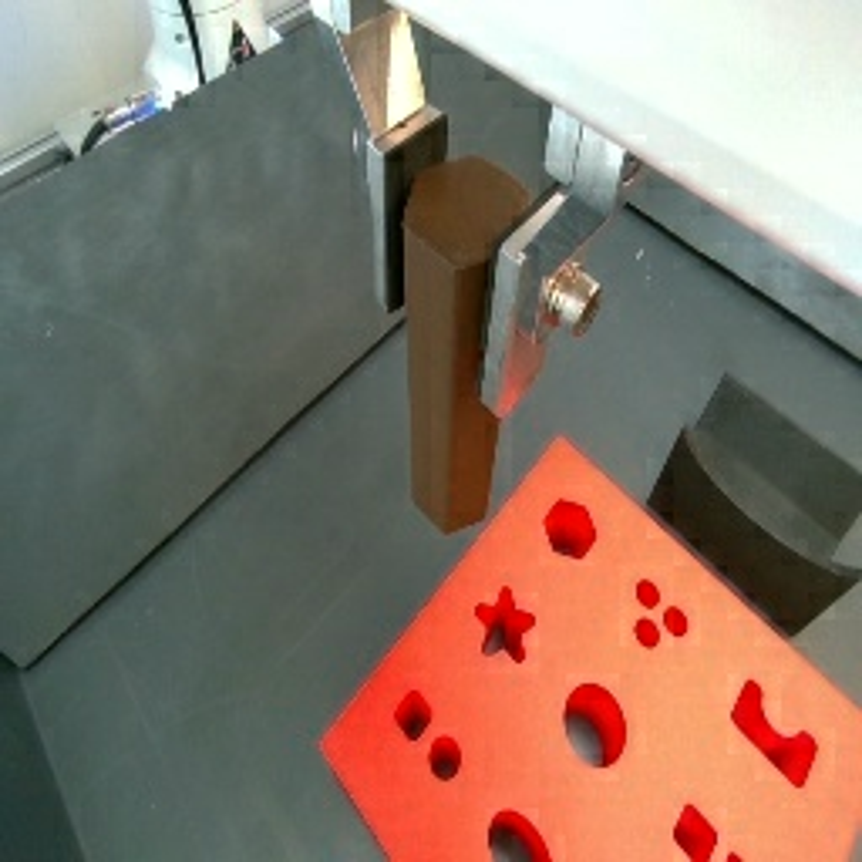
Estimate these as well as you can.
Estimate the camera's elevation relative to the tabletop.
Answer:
37.0 centimetres.
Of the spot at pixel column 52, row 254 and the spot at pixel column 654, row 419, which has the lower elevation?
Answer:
The spot at pixel column 654, row 419.
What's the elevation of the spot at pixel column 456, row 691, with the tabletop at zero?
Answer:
5.0 centimetres.
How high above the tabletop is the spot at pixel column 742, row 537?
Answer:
4.0 centimetres.
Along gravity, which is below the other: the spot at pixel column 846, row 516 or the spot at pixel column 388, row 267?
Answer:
The spot at pixel column 846, row 516.
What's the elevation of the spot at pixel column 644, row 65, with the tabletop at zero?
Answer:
33.5 centimetres.
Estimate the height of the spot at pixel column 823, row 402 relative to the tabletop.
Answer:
0.0 centimetres.
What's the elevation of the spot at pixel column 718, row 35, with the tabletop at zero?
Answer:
33.9 centimetres.
